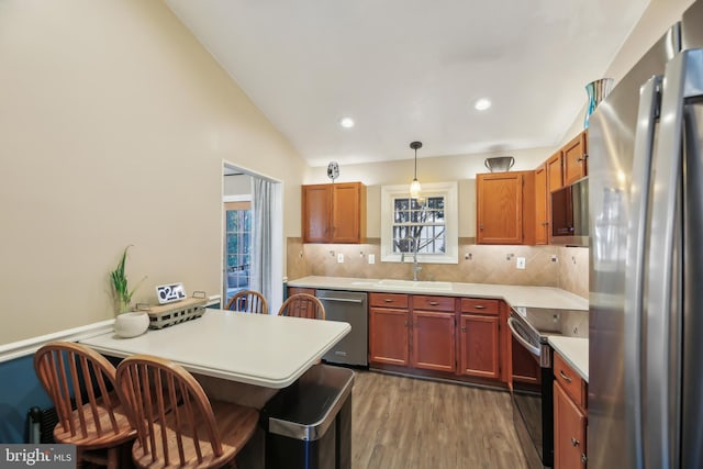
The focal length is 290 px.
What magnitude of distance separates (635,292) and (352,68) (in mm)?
2457

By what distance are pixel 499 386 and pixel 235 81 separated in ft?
12.7

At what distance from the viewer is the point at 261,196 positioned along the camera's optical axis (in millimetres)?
3361

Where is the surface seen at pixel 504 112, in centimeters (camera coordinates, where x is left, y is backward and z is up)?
(-146, -273, 116)

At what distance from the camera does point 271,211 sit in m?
3.40

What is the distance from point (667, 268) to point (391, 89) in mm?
2497

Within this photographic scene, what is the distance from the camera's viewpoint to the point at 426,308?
297 centimetres

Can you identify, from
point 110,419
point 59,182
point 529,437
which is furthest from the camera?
point 529,437

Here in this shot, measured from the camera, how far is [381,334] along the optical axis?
3.11 metres

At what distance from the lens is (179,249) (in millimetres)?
2154

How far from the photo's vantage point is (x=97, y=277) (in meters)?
1.66

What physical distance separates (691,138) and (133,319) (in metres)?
2.20

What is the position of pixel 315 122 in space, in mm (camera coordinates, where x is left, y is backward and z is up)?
(394, -3160, 1238)

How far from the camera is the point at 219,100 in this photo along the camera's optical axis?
2469 mm

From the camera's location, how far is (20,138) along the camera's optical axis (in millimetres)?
1348

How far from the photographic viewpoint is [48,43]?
1.45 m

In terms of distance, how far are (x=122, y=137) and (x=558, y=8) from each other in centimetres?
284

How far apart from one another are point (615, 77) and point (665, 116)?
2.10m

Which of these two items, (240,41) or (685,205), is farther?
(240,41)

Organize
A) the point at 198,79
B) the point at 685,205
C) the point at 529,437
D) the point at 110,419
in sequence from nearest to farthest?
the point at 685,205, the point at 110,419, the point at 529,437, the point at 198,79

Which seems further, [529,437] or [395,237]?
[395,237]

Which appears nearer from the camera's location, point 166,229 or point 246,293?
point 166,229

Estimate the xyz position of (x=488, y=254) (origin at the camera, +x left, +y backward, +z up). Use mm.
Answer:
(-1607, -3361, -232)
